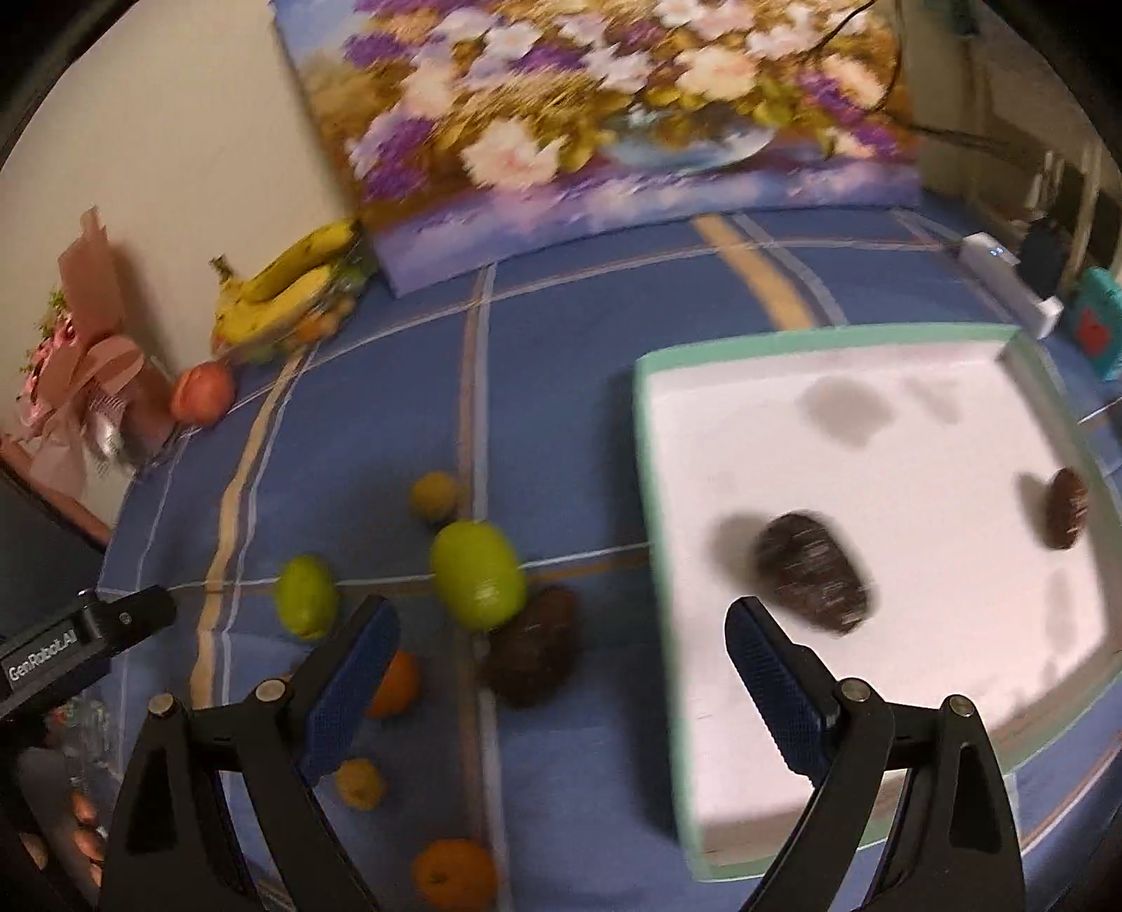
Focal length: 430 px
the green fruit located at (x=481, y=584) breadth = 0.037 meters
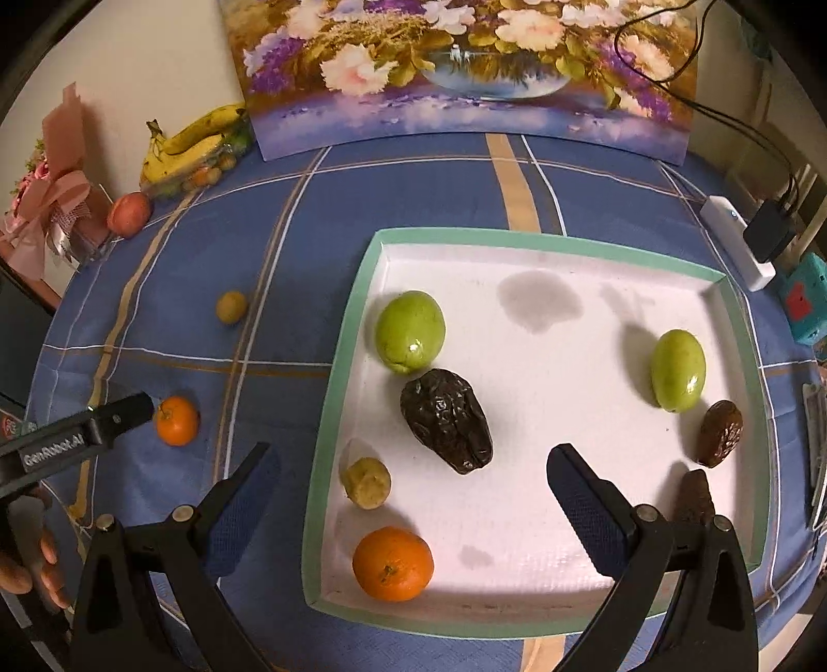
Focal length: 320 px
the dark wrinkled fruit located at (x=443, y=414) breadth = 0.034 meters
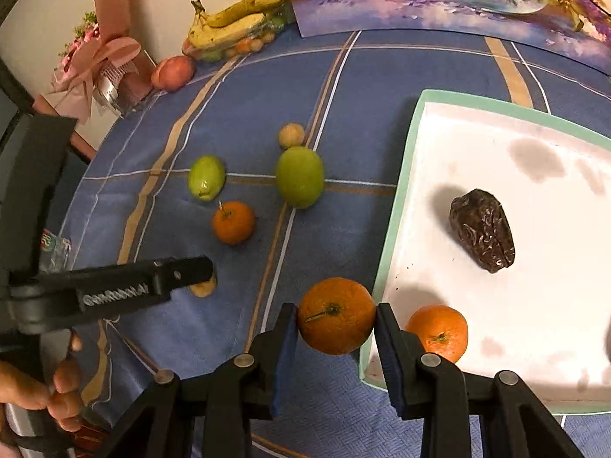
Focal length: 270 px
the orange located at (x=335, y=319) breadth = 0.033 meters
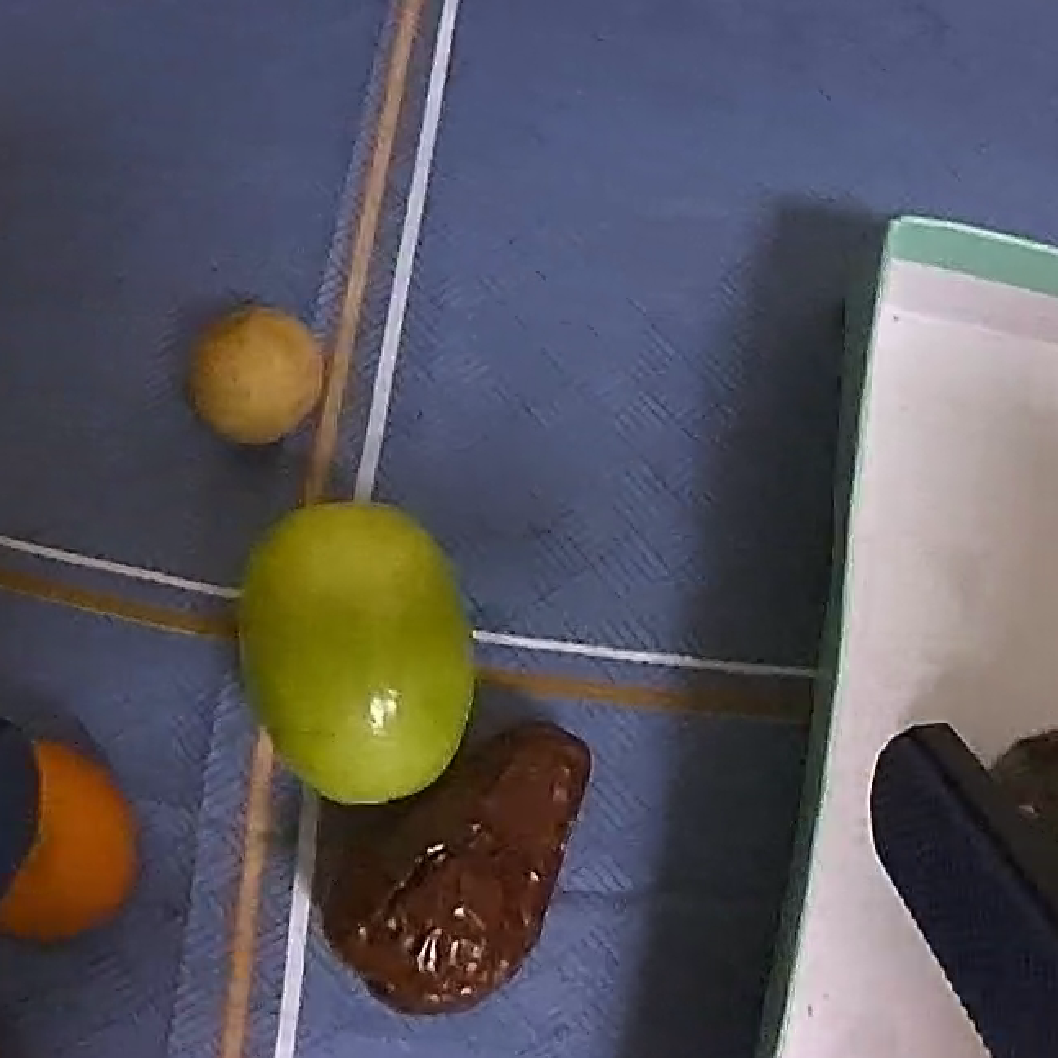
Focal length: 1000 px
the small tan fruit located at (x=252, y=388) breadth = 0.026 meters
